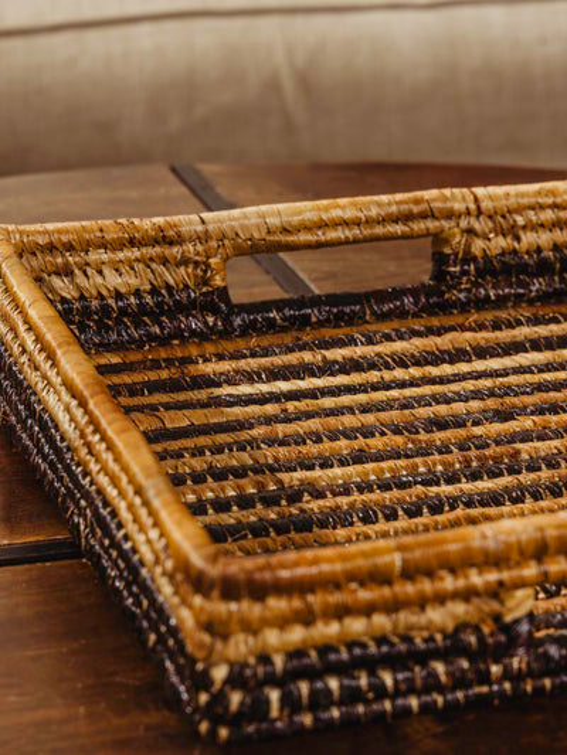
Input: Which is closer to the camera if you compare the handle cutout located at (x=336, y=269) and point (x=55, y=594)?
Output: point (x=55, y=594)
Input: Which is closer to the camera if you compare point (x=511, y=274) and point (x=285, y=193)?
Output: point (x=511, y=274)
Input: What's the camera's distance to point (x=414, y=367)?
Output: about 807 mm
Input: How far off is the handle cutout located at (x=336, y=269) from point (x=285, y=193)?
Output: about 112 mm
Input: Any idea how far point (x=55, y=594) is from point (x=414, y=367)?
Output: about 218 mm
